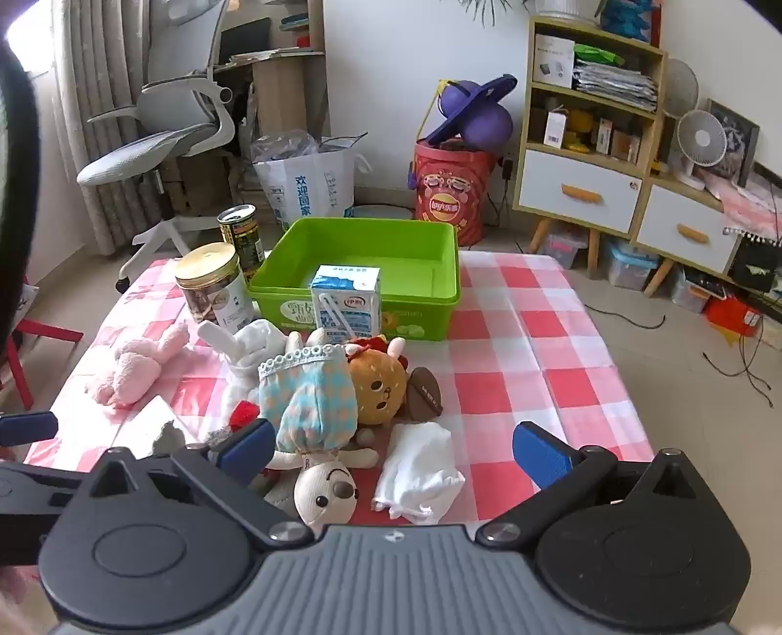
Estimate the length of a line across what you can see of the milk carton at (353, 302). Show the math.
Physical span ≈ 6.8 cm
Edges: (313, 303), (381, 302)
Apparent span = √((381 - 313)² + (303 - 302)²) = 68 px
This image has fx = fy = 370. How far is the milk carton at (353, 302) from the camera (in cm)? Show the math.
Distance = focal length × physical span / apparent span = 370 × 6.8 / 68 = 37.0 cm
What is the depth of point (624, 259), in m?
1.003
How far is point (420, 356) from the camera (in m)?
0.421
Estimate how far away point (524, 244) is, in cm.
122.6
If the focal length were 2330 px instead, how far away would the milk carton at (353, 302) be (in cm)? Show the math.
Distance = focal length × physical span / apparent span = 2330 × 6.8 / 68 = 233.0 cm
